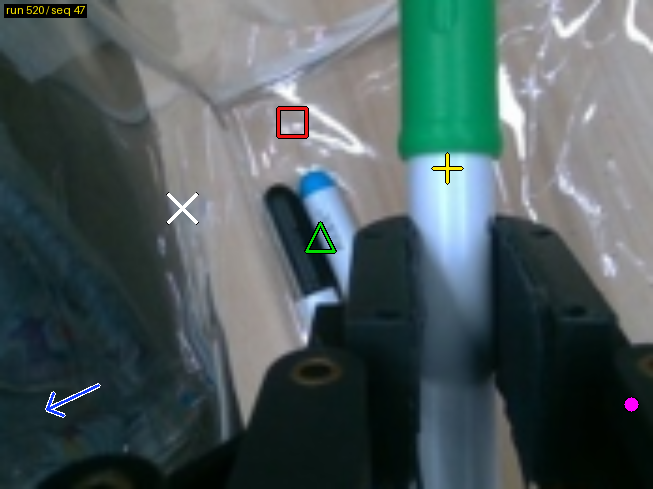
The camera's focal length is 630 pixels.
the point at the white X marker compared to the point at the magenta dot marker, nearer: The point at the magenta dot marker
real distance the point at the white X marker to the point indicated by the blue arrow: 0.096 m
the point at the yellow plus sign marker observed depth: 0.108 m
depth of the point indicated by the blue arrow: 0.264 m
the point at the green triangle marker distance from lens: 0.250 m
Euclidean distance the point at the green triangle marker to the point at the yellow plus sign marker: 0.144 m
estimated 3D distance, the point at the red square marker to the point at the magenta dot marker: 0.219 m
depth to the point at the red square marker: 0.268 m
